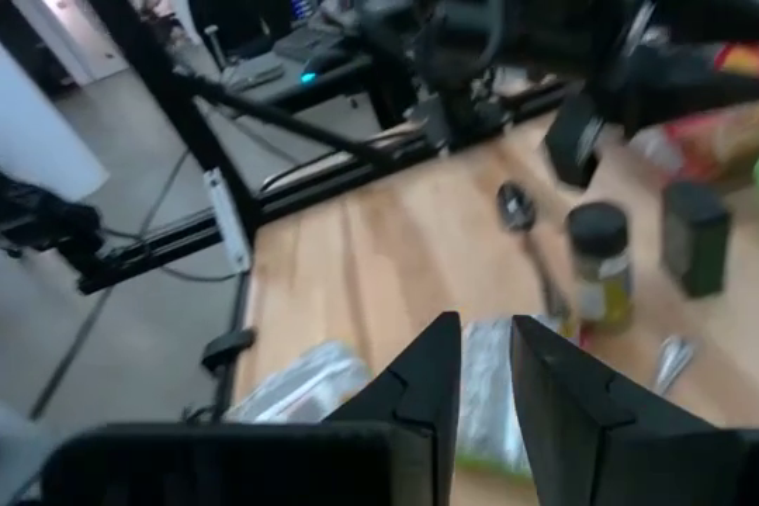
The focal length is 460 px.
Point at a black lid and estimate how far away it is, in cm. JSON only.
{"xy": [595, 219], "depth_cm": 32.3}
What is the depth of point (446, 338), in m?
0.089
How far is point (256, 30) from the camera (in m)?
4.246
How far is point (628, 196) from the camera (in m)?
0.504
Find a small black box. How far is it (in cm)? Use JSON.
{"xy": [695, 232], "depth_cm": 33.1}
